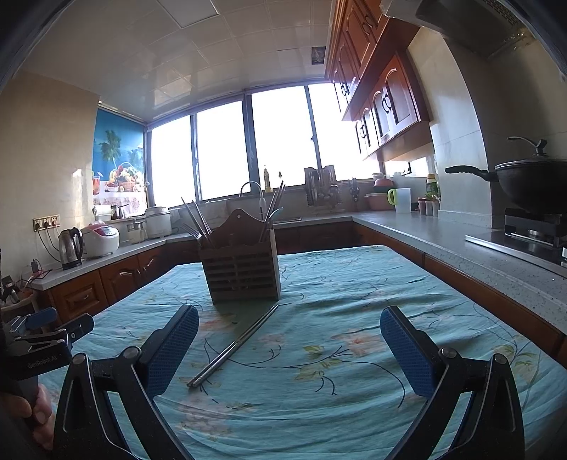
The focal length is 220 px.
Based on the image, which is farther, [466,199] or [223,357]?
[466,199]

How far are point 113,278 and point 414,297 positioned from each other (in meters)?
1.383

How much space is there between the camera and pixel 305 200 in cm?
188.3

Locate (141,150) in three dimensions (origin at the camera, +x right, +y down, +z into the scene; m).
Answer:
(-1.761, -1.109, 2.011)

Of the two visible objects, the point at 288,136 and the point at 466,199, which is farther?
the point at 288,136

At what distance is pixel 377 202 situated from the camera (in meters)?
1.659

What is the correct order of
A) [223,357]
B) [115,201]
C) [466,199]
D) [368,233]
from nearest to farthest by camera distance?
1. [223,357]
2. [466,199]
3. [368,233]
4. [115,201]

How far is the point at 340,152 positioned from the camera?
200.9cm

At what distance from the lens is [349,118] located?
1721mm

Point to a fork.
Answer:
[193,231]

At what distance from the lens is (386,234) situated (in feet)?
2.512

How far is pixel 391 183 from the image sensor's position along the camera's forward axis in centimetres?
165.1

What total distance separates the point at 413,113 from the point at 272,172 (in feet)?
4.683

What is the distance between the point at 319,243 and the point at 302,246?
11.3 centimetres

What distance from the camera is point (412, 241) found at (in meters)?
0.545

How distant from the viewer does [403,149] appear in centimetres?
133.8

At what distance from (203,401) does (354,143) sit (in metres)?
2.194

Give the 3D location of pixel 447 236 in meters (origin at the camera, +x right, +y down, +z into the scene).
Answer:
(0.439, -0.019, 0.487)
